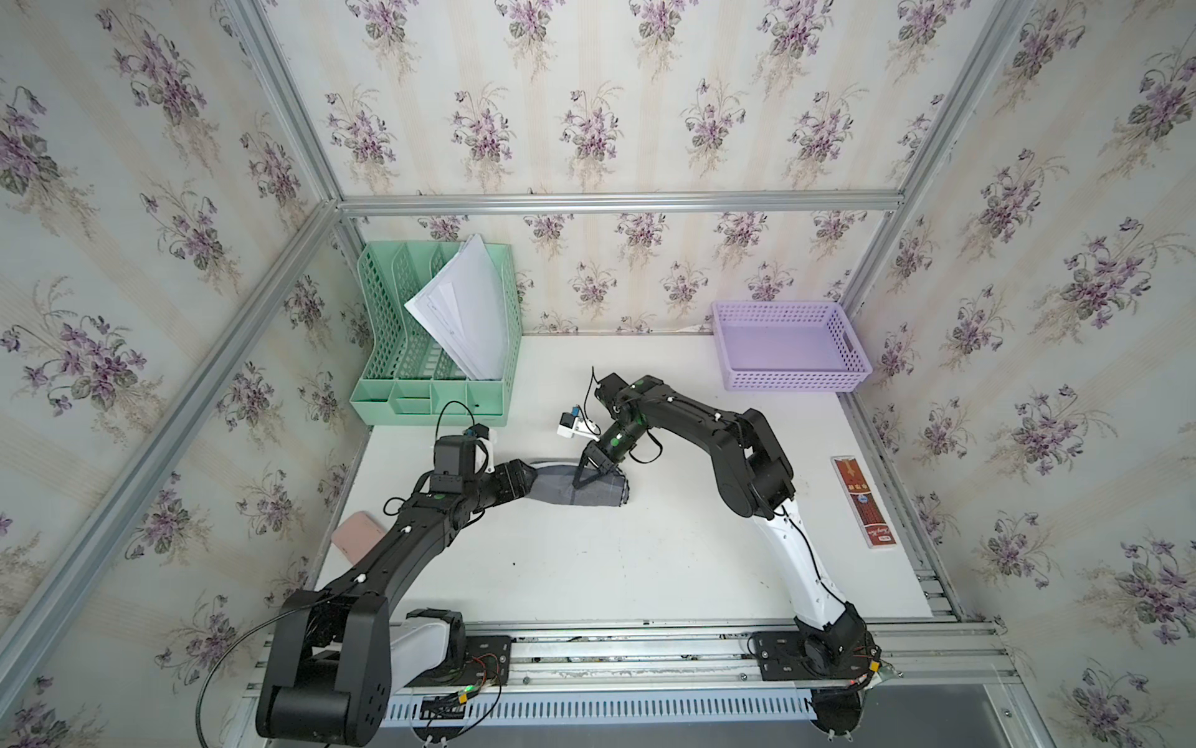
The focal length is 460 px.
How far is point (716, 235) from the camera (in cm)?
106.5
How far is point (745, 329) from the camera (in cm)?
125.4
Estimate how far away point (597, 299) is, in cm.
119.9
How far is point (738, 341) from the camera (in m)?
1.228
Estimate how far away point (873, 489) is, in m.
0.951
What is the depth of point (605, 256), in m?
1.103
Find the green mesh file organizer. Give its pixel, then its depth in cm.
(416, 377), 112.6 cm
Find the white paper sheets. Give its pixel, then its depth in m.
(460, 304), 0.970 m
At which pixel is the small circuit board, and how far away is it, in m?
(448, 706), 0.728 m
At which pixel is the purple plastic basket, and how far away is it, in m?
(762, 345), 1.235 m
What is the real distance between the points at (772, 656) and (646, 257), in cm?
84.9
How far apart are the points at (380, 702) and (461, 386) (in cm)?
66.2
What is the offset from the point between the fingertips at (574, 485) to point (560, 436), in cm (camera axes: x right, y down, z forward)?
-2.7, -10.0, -0.6
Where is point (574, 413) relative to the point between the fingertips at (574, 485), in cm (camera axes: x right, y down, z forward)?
0.0, -14.4, 0.1
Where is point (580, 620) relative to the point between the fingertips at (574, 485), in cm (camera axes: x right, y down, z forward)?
1.7, 20.9, -11.1
